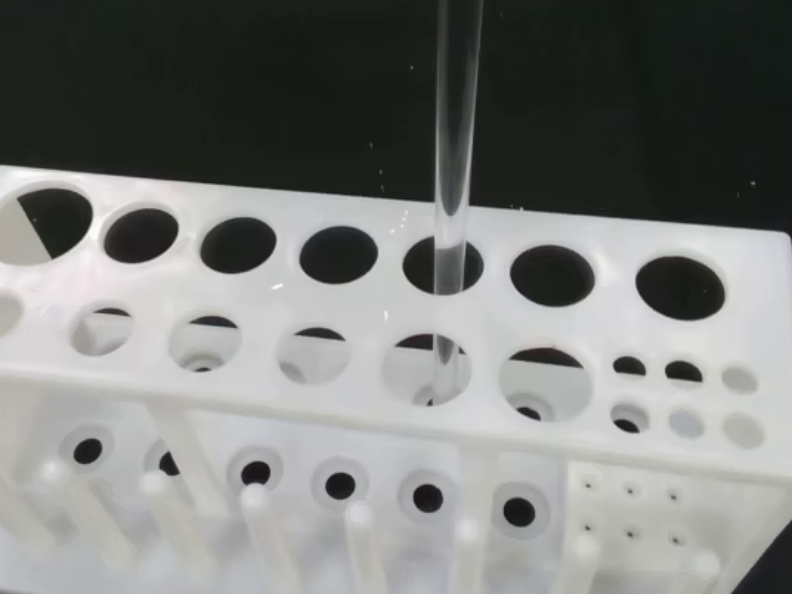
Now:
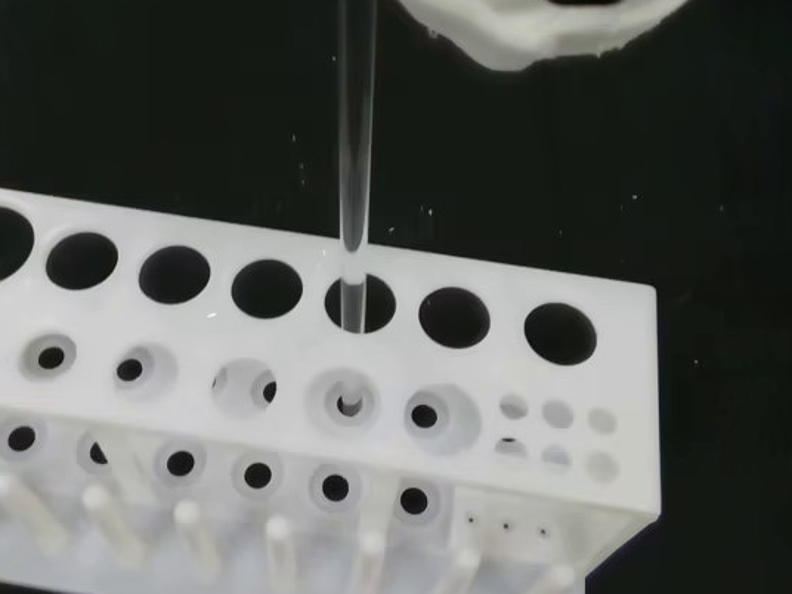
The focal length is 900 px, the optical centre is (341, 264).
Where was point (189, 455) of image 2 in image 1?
[265, 465]
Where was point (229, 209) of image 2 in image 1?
hidden
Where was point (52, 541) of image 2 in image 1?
[116, 554]
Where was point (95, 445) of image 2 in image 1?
[167, 455]
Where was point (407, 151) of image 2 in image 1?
[492, 146]
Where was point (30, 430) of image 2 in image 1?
[97, 442]
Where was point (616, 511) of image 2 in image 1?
[765, 483]
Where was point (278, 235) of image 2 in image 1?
[350, 201]
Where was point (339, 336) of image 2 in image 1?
[419, 298]
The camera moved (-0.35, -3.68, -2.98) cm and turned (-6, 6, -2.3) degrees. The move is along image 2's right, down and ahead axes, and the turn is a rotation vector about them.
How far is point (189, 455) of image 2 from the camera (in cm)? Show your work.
In image 1: (265, 465)
Lens distortion: small
Without the rotation = (265, 465) rotated by (6, -6, 2.3) degrees = (165, 365)
Parallax in y = 365 - 455 = -90 px
Pixels from centre = 365 - 264 = 101 px
Depth = (focal length · move down - pixels from centre · move ahead) / parallax = (900 · (-3.68) - 101 · (-2.98)) / (-90) = (-3312 - (-300.98)) / (-90) = -3011.02 / (-90) = 33.5 cm
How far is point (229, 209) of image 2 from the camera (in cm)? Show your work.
In image 1: hidden, so can't triangulate
Depth ≈ 39.3 cm
